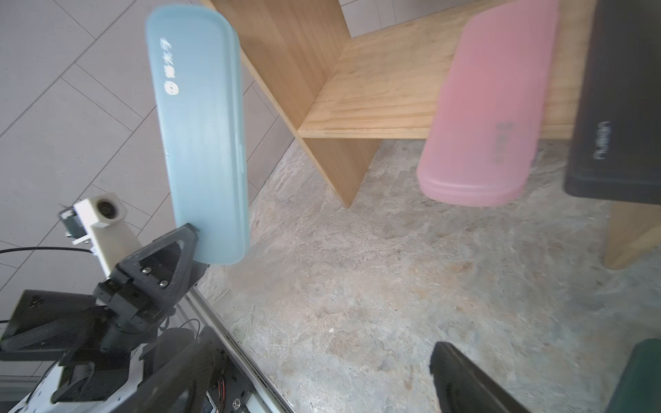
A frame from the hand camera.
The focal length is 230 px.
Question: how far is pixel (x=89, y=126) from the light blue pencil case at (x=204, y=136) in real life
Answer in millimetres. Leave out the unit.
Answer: 478

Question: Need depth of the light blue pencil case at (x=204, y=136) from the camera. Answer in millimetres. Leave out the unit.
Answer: 217

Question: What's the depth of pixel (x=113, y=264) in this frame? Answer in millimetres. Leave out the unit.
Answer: 257

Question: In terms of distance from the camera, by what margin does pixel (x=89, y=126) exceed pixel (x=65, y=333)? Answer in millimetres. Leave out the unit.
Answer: 242

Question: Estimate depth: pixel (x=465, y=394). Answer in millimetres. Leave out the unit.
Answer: 75

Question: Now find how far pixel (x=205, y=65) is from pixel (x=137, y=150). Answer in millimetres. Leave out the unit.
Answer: 490

